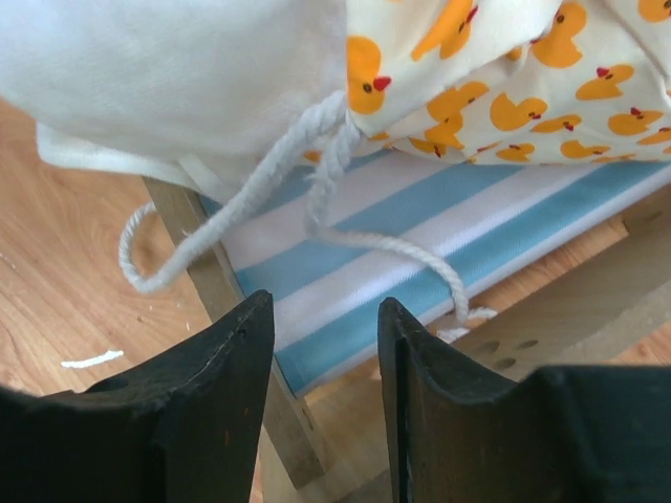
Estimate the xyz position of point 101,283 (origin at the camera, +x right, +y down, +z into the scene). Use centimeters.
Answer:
(-14.2, 1.9, 27.4)

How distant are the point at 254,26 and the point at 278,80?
15 mm

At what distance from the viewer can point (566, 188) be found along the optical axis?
0.229 meters

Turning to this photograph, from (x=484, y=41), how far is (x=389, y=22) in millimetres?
21

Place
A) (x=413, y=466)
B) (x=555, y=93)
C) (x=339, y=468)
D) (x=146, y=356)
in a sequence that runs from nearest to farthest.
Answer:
(x=413, y=466) < (x=555, y=93) < (x=339, y=468) < (x=146, y=356)

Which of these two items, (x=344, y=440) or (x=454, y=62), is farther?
(x=344, y=440)

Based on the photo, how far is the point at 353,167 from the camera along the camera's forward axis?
22.0 centimetres

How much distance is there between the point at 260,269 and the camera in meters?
0.200

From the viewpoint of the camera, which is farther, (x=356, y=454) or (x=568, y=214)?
(x=568, y=214)

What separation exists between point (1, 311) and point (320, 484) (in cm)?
22.1

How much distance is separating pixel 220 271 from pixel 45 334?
0.162 meters

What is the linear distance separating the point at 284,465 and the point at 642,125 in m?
0.170

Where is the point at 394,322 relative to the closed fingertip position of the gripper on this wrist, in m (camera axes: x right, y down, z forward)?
(0.018, 0.001, -0.036)

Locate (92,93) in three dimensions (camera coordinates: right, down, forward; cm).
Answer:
(-6.0, -3.9, 11.2)

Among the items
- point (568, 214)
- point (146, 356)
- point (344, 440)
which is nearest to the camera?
point (344, 440)

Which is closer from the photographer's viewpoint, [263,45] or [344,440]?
[263,45]

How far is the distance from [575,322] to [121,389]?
17.4 cm

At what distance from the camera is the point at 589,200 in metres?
0.227

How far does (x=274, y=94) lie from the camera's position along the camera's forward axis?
0.381ft

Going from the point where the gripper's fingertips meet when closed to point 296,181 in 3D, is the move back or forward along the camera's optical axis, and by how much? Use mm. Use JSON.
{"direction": "forward", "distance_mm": 55}

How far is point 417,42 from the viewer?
0.095 m

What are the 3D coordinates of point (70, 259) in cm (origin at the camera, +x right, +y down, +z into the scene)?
(-16.0, 0.5, 27.3)

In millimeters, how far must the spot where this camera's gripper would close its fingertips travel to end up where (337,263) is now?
57

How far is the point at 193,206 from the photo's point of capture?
17.0cm

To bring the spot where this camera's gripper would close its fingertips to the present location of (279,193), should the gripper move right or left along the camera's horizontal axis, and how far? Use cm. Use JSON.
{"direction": "left", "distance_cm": 2.2}

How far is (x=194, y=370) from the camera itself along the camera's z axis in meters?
0.084

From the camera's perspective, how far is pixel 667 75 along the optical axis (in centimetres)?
12.6
